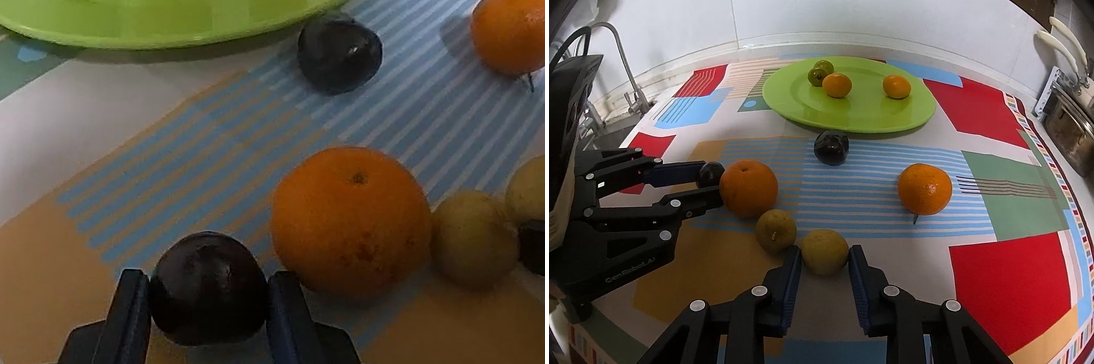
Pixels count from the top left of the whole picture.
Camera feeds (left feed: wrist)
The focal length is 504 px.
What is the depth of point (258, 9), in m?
0.196
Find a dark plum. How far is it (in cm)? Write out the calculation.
Pixel: (208, 290)
Opposite edges: (149, 289), (269, 289)
Size in pixels = 269 − 149 = 120 px
Real size ≈ 2.7 cm
Distance = focal length × real size ÷ size in pixels = 504 × 2.7 ÷ 120 = 11.3 cm
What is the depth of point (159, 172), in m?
0.164
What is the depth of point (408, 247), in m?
0.111
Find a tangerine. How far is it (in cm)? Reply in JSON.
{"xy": [514, 30], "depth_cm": 16.5}
